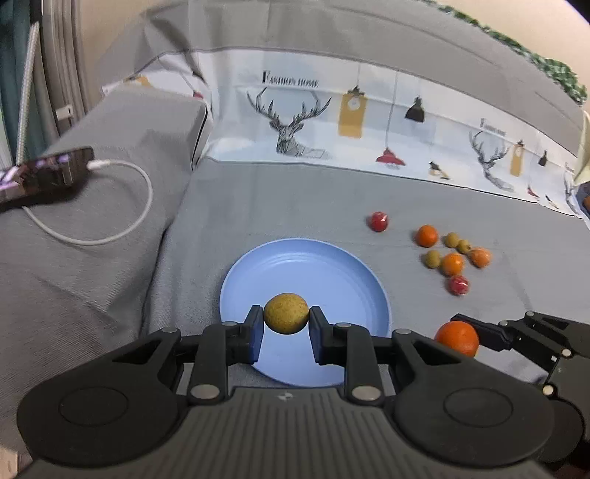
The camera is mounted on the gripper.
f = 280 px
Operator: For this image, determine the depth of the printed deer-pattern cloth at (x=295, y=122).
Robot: 59.5 centimeters
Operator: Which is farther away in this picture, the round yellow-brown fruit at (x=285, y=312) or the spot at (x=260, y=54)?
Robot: the spot at (x=260, y=54)
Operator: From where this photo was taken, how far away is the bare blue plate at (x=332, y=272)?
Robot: 35.7 centimeters
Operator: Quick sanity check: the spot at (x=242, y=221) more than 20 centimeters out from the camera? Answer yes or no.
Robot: yes
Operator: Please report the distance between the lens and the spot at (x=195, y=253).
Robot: 35.5 centimeters
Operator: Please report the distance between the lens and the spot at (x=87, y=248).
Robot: 17.9 centimeters
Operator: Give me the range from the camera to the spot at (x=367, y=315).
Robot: 31.9 centimeters
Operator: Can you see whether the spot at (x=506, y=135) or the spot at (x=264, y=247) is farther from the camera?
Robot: the spot at (x=506, y=135)
